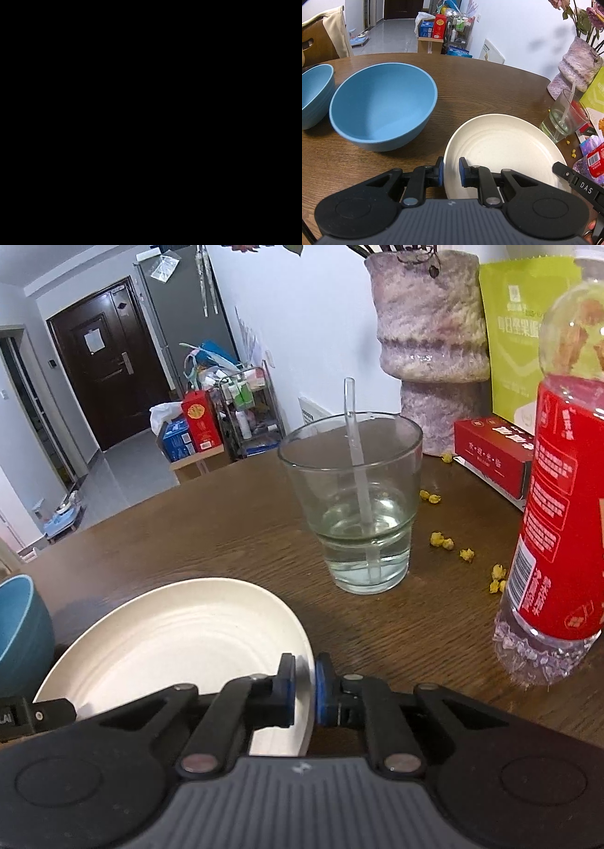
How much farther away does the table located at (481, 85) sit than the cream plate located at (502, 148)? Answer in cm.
I'd say 13.5 centimeters.

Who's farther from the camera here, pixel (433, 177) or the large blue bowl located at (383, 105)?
The large blue bowl located at (383, 105) lies farther out.

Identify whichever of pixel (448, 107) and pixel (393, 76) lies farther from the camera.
I think pixel (448, 107).

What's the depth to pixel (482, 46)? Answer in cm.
It's about 122.5 centimeters away.

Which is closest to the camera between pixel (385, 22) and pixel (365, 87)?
Pixel (365, 87) is the nearer one.

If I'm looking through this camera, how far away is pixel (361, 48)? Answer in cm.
It's 183.4 centimeters away.

